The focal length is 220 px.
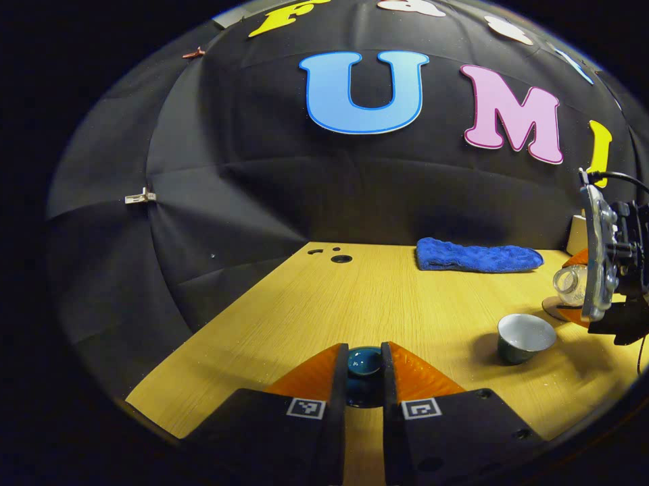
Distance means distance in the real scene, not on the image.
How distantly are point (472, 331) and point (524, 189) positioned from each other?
20.05 inches

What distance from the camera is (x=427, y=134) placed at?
1.394ft

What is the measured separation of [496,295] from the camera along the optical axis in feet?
0.956

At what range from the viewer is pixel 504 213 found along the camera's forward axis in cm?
44.8

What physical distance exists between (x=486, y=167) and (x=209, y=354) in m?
0.712

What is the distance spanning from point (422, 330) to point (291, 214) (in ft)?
1.682

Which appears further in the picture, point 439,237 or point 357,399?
point 439,237

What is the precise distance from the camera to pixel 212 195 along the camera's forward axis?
1.890 ft

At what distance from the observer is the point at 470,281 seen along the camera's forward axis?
1.202ft

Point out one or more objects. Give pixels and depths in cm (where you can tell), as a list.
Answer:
- wooden table [359,304]: 33.4 cm
- uncovered teacup [524,336]: 14.5 cm
- white box [576,235]
- dark blue teacup lid [364,363]: 11.1 cm
- round coaster [554,312]
- clear water bottle [568,283]

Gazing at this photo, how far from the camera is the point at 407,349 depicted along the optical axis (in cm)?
21.4

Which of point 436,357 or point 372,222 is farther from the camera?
point 372,222

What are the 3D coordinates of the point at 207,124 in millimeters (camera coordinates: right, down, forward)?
(-378, -402, 488)

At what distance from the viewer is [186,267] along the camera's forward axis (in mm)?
549

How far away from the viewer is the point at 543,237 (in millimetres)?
421

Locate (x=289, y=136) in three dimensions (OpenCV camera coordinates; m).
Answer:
(-0.104, -0.323, 0.506)

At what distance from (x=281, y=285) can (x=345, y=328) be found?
0.183 metres

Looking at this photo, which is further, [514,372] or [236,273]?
[236,273]
